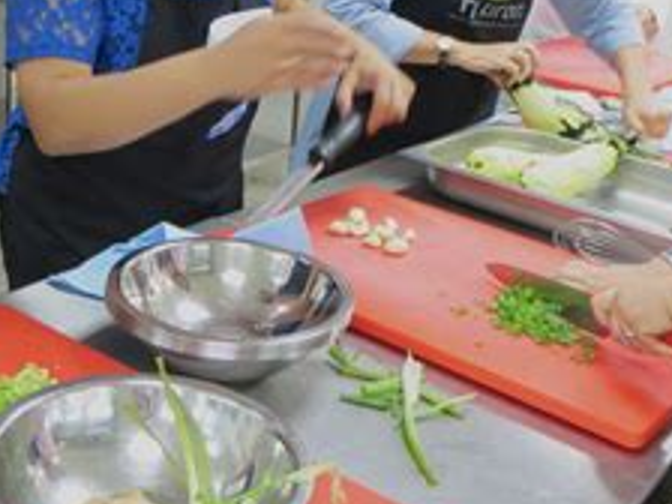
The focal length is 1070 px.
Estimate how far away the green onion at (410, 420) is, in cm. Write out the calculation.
Opposite edges: (410, 354), (428, 485)
True size ≈ 14.8 cm
Apparent size = √((428 − 410)² + (485 − 354)²) = 132 px
Depth = focal length × true size / apparent size = 1070 × 14.8 / 132 = 120.0 cm
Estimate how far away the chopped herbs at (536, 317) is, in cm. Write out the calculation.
Opposite edges: (491, 300), (597, 338)
True size ≈ 14.9 cm
Apparent size = √((597 − 491)² + (338 − 300)²) = 113 px
Depth = focal length × true size / apparent size = 1070 × 14.9 / 113 = 141.1 cm
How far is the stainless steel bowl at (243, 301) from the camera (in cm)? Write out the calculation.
Opposite edges: (106, 284), (347, 327)
True size ≈ 32.5 cm
Apparent size = √((347 − 106)² + (327 − 284)²) = 245 px
Depth = focal length × true size / apparent size = 1070 × 32.5 / 245 = 141.9 cm
